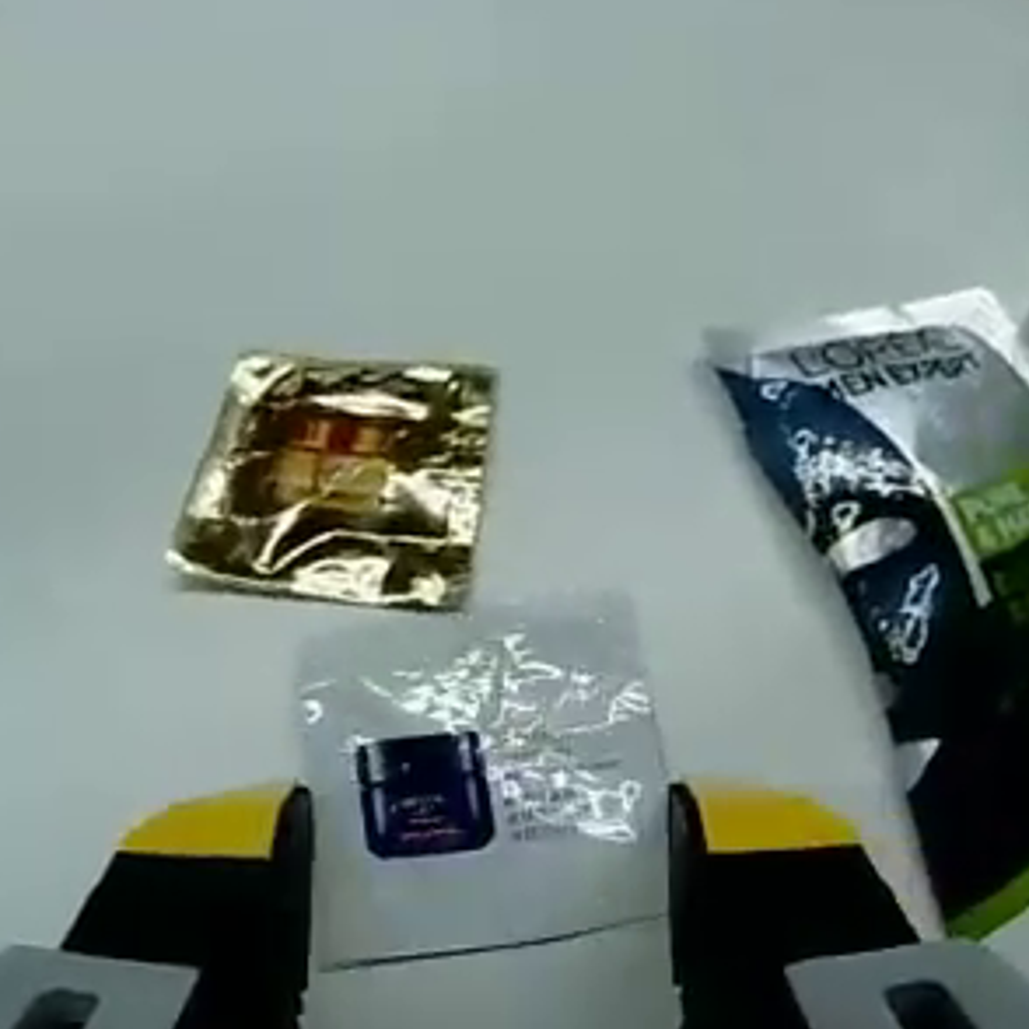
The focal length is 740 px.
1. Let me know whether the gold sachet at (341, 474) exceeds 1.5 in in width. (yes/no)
yes
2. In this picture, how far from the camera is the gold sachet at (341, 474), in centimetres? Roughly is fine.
16 cm
